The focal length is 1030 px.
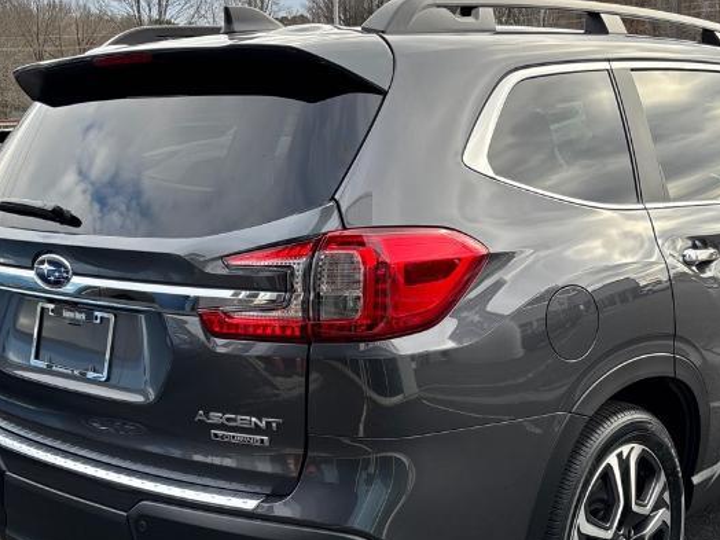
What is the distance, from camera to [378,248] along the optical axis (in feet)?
7.47

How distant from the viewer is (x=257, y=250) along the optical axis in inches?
91.0

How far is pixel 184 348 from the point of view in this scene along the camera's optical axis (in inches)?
94.1

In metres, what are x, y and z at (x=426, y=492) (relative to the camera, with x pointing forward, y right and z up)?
(2.31, 0.15, -0.50)

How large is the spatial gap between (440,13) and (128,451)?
1445 millimetres

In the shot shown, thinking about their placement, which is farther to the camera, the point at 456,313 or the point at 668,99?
the point at 668,99

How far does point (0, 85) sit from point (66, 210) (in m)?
61.3

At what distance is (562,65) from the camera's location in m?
2.95

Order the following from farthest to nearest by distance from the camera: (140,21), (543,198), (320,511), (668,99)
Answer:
1. (140,21)
2. (668,99)
3. (543,198)
4. (320,511)

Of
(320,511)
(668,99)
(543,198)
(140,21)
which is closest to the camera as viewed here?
(320,511)

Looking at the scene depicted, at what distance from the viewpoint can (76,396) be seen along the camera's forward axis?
2637 millimetres

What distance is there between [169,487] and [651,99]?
6.24 feet

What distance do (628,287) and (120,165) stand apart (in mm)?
1382

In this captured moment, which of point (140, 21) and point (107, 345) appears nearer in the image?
point (107, 345)

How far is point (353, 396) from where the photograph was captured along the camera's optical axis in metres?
2.24

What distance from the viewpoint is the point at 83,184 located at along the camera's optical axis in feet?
9.12

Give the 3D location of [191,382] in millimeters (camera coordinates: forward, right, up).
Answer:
(2384, -387, -260)

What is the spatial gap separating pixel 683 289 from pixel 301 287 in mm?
1280

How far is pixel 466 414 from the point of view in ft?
7.70

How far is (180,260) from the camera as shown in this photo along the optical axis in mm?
2395

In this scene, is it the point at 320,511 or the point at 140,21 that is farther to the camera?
the point at 140,21

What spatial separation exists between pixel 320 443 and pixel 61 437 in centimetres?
81

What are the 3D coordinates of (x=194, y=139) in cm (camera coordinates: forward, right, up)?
(262, -41, 32)
